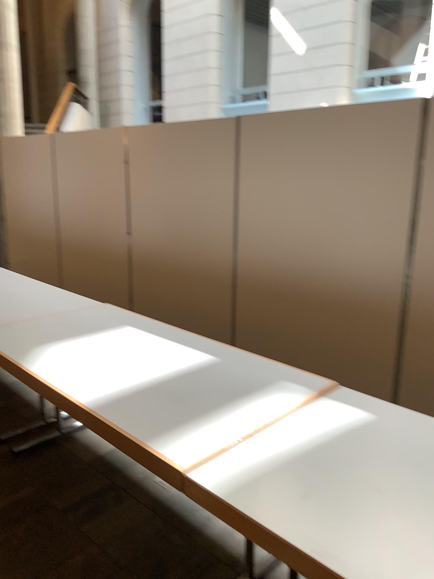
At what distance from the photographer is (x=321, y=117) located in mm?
2797

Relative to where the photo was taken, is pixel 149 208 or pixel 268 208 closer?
pixel 268 208

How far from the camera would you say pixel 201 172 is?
3533mm

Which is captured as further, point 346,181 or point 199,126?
point 199,126

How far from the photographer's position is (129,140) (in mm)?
4043

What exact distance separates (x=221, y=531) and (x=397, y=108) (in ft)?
7.28

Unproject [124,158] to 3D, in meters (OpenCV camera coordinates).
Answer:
(-0.79, -1.07, 4.13)

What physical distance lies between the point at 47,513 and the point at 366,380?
1.85m

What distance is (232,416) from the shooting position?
5.49 ft

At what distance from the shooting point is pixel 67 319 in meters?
2.75

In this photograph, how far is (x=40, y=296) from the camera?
3238mm

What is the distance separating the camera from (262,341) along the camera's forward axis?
336 centimetres

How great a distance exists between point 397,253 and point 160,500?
176 centimetres

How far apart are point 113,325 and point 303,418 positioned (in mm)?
1327

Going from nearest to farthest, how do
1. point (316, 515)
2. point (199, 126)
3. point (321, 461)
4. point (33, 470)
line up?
point (316, 515), point (321, 461), point (33, 470), point (199, 126)

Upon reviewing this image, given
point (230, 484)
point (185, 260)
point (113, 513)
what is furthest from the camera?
point (185, 260)

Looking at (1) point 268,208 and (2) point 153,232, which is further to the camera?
(2) point 153,232

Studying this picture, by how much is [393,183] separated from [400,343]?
0.88m

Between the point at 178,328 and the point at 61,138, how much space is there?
231 cm

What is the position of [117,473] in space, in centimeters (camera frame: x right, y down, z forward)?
(-52, 101, 256)

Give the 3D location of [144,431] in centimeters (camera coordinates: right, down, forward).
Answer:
(-23, 48, 156)

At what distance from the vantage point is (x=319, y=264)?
296cm

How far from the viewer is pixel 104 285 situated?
15.2ft
